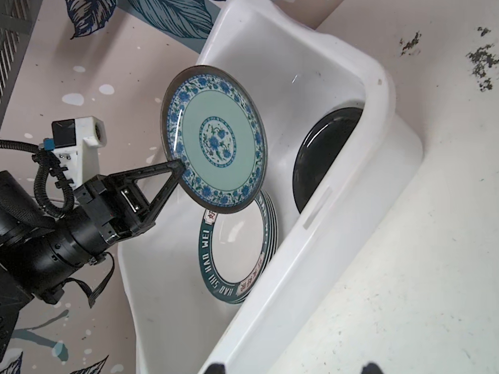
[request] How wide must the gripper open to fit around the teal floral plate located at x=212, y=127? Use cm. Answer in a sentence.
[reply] To grasp the teal floral plate located at x=212, y=127, the gripper must open about 11.2 centimeters.
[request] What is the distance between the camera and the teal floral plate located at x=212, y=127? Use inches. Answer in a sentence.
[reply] The camera is separated from the teal floral plate located at x=212, y=127 by 15.0 inches.
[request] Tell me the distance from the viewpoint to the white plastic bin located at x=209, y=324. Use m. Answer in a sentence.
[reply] In camera coordinates, the white plastic bin located at x=209, y=324 has a depth of 0.519 meters.
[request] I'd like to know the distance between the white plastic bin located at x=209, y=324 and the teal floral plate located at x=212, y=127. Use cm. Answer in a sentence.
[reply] Measured in 3D, the distance from the white plastic bin located at x=209, y=324 to the teal floral plate located at x=212, y=127 is 29.9 centimeters.
